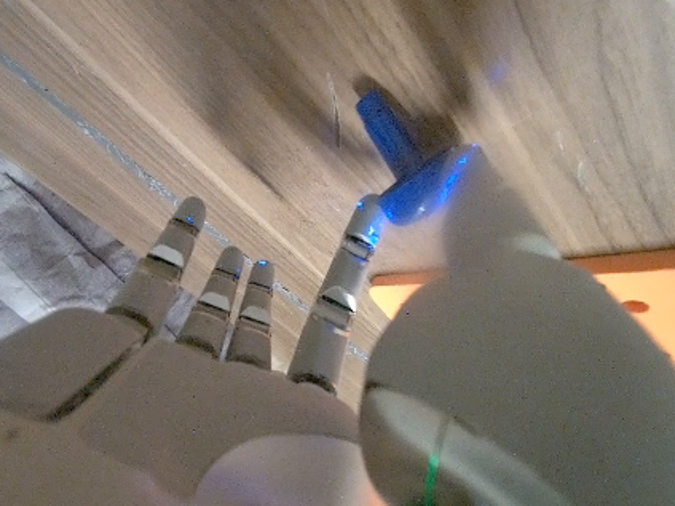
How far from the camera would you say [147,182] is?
0.981 feet

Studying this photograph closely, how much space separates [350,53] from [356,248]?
70 millimetres

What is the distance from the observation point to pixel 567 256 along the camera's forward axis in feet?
0.617

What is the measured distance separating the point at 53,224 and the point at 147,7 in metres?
0.429

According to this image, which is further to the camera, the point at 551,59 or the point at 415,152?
the point at 415,152

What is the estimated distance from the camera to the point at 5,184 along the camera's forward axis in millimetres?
413

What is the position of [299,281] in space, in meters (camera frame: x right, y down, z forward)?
(-0.039, 0.026, 0.336)

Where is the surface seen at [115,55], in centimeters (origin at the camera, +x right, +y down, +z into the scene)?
(-12.7, -10.4, 19.1)

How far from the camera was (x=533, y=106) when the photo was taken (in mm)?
139

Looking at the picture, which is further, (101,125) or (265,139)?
(101,125)

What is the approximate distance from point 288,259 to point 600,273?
0.205 metres

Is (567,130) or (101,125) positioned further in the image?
(101,125)

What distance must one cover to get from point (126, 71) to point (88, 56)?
29 mm

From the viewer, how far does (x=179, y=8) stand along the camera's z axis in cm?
15.5

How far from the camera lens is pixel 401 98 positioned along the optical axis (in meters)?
0.153

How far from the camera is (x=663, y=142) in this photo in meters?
0.136

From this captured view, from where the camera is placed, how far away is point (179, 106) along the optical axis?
0.204 meters

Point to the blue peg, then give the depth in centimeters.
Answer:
(404, 158), 14.7 centimeters
